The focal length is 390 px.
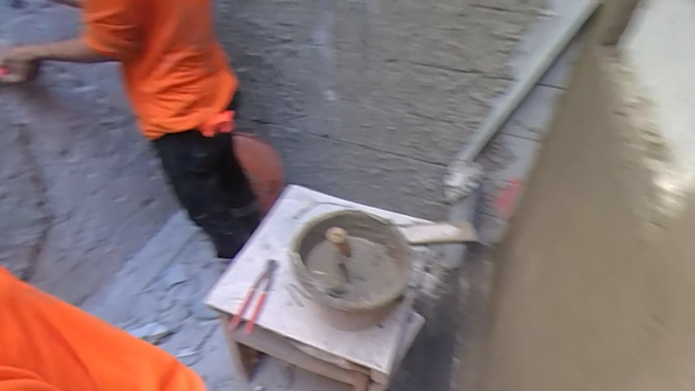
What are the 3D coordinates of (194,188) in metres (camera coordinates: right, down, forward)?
(-0.480, -0.023, 1.233)

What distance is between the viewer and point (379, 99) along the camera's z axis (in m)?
1.451

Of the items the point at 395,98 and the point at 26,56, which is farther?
the point at 395,98

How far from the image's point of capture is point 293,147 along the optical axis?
5.856ft

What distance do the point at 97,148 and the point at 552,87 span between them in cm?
153.7

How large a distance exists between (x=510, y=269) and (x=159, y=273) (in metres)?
1.387

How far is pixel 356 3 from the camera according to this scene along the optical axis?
127.2cm

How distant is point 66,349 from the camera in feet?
0.897

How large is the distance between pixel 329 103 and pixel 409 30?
42.1 cm

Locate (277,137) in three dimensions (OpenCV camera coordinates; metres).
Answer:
(-0.313, -0.261, 1.758)

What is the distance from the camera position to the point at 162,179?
165.3 centimetres

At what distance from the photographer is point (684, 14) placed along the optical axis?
0.649 m

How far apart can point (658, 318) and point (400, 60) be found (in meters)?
1.080

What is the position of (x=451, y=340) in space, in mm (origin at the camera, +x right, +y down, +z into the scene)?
(390, 543, 1469)

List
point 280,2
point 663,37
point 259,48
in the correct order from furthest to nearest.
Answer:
point 259,48
point 280,2
point 663,37

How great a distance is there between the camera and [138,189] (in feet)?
5.195

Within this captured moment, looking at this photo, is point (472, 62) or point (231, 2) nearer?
point (472, 62)

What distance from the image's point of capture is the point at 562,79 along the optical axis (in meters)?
1.162

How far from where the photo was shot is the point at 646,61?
745 mm

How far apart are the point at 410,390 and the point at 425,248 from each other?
569mm

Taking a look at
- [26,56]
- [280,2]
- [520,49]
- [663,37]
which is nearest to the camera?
[663,37]

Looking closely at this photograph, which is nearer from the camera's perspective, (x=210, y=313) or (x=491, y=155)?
(x=491, y=155)

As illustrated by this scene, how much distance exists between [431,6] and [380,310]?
922 millimetres
